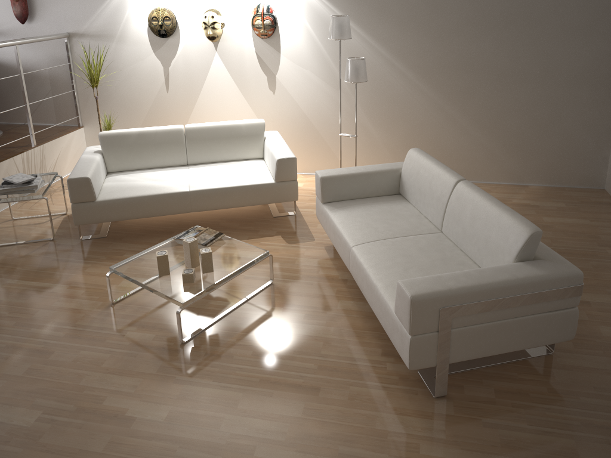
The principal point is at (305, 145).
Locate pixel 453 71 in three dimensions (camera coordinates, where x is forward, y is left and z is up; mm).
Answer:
(4935, -1395, 701)

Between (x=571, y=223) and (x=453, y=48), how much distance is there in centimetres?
184

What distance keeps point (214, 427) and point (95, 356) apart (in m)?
0.89

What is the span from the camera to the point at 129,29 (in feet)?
18.1

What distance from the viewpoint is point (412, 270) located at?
113 inches

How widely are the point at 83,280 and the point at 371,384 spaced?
7.01 feet

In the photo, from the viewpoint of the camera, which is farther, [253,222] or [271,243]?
[253,222]

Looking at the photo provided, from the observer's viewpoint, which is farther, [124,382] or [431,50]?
[431,50]

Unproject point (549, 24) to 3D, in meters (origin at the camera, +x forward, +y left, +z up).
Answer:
(4.65, -2.17, 1.08)

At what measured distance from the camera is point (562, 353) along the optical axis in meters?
2.78

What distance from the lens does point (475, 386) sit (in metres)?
2.57

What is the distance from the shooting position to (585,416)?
2.38 m

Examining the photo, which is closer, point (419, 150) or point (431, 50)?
point (419, 150)

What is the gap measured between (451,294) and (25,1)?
5364 mm

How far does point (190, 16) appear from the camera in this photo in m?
5.32

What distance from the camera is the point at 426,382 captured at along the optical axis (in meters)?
2.60

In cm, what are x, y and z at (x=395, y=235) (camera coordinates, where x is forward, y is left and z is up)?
(327, -56, -57)

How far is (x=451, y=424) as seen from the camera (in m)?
2.35

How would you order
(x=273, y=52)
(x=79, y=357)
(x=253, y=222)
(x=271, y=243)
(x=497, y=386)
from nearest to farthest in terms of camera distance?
(x=497, y=386), (x=79, y=357), (x=271, y=243), (x=253, y=222), (x=273, y=52)

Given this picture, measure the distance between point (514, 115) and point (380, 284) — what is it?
9.38 feet

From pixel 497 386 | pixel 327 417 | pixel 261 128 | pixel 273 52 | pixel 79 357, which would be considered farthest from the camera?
pixel 273 52

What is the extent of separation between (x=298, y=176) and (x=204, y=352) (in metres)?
2.80

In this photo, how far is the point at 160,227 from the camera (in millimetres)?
4394
